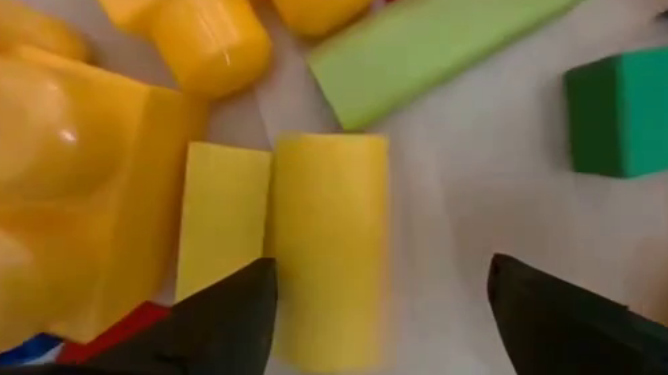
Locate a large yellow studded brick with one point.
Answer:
[36, 187]

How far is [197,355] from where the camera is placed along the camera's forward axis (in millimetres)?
62

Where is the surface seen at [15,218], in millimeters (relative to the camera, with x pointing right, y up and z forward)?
(-68, -7, 92)

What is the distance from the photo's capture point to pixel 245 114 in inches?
5.30

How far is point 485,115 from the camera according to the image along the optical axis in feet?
0.435

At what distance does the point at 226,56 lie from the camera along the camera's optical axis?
0.112m

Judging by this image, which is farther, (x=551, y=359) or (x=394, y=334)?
(x=394, y=334)

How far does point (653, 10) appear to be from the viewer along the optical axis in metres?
0.125

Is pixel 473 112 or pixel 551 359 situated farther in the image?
pixel 473 112

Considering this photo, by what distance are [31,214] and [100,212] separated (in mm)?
13

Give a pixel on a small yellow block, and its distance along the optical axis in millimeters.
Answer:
[326,238], 111 millimeters

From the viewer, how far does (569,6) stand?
0.376ft

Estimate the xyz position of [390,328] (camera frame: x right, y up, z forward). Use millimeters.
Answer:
(19, -46, 139)

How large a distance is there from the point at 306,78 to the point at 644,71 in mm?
91

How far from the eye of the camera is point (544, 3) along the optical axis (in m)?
0.113

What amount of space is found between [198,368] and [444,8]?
0.103 m

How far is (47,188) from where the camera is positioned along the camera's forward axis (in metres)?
0.089

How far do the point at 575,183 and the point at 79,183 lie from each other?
136 mm

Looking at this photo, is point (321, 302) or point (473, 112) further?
point (473, 112)
